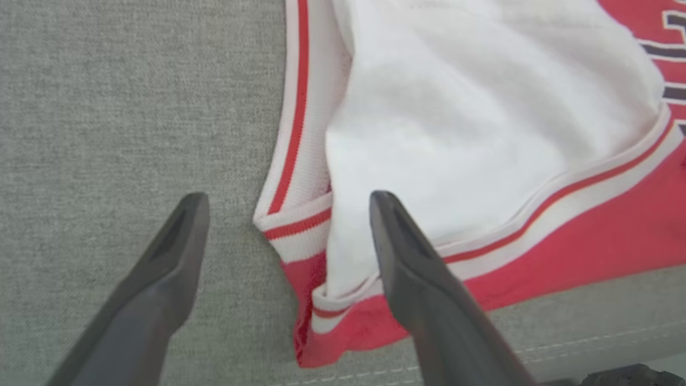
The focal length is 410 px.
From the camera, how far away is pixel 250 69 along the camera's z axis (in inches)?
5.33

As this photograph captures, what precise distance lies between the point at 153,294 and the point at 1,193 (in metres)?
0.080

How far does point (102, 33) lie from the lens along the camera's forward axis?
12.0 cm

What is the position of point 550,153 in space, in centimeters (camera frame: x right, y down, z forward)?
(7.4, -1.5, 16.0)

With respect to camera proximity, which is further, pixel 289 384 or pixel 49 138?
pixel 289 384

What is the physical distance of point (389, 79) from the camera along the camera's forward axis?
131mm

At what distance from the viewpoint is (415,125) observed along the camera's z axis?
0.141 m

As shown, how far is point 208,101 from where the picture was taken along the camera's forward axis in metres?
0.130

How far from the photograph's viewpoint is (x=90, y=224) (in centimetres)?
11.7

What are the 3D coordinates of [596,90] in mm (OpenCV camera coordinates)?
(93, -38, 164)

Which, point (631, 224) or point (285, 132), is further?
point (631, 224)

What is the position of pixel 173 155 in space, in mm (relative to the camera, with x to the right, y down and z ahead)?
(-55, -12, 126)

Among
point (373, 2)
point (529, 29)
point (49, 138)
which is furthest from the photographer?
point (529, 29)

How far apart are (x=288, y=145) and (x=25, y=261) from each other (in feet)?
0.295

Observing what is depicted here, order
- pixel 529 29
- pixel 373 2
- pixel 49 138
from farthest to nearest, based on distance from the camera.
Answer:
pixel 529 29 → pixel 373 2 → pixel 49 138

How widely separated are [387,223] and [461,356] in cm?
3.3

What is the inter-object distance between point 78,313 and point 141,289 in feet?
0.218

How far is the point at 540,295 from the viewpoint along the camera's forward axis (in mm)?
167

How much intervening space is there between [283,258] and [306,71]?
0.210 ft

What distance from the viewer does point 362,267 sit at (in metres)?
0.132

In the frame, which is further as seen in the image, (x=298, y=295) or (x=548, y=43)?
(x=548, y=43)

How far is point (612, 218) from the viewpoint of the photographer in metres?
0.170

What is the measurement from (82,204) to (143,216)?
0.75 inches
